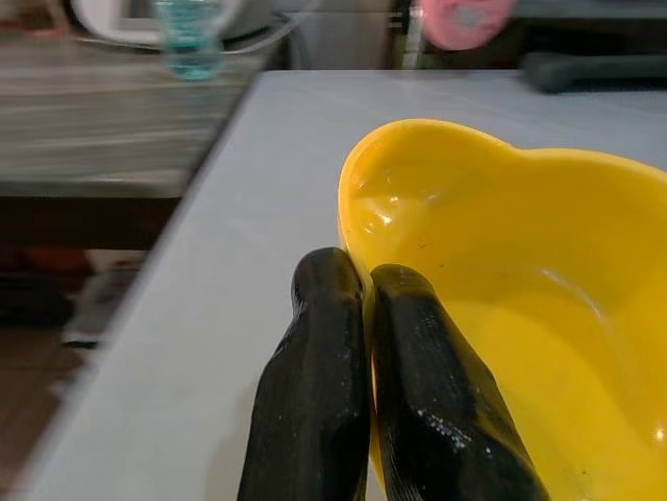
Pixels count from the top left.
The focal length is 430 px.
What's the camera's distance to the spot at column 385, row 481?
3.0 in.

Of the spot at column 440, row 27 and the spot at column 468, row 188, which is a longer way from the camera?
The spot at column 440, row 27.

Find the depth of the spot at column 607, row 165.
4.7 in.

The spot at column 223, row 113 closer than the spot at column 81, row 452? (yes/no)
No.

Is the spot at column 450, row 246 nearer than 2 in to the camera or not? (yes/no)
No.

